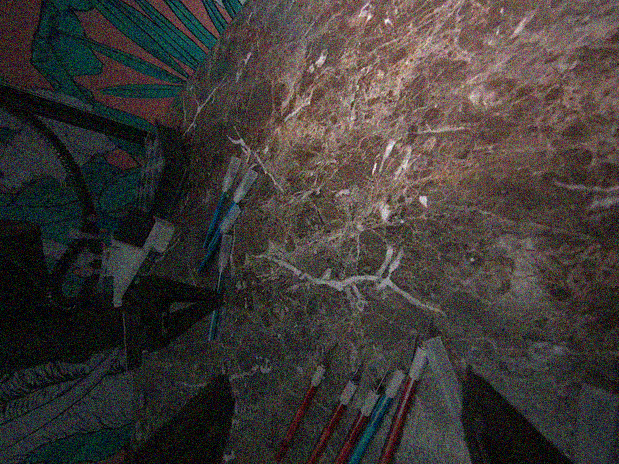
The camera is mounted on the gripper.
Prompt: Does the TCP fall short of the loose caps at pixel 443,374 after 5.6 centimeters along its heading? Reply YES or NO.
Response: NO

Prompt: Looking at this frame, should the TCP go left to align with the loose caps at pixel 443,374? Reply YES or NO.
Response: NO

